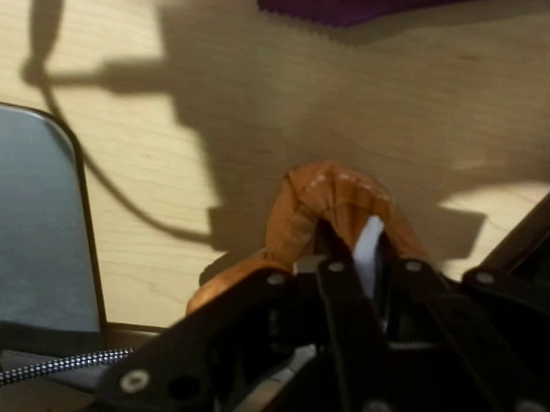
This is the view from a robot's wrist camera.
<question>Quick one: pixel (152, 148) or the doll at (328, 195), which is farther out from the camera?</question>
<answer>Pixel (152, 148).</answer>
<question>Work out how far the desk at (149, 155) is from the camera's viewpoint. Answer in m. Round it.</question>
<answer>0.20 m.</answer>
<question>Please tell me whether pixel (151, 349) or pixel (193, 271) is farther from the camera.</question>
<answer>Pixel (193, 271).</answer>
<question>For this image, determine the depth of pixel (63, 364). Answer in m. Round it.</question>
<answer>0.26 m.</answer>
<question>Estimate the distance between the camera and pixel (405, 173). Answer in m. Round it.</question>
<answer>0.20 m.</answer>
<question>camera to pixel (445, 281) longer than camera to pixel (292, 17)? Answer yes or no.</question>
<answer>No.</answer>
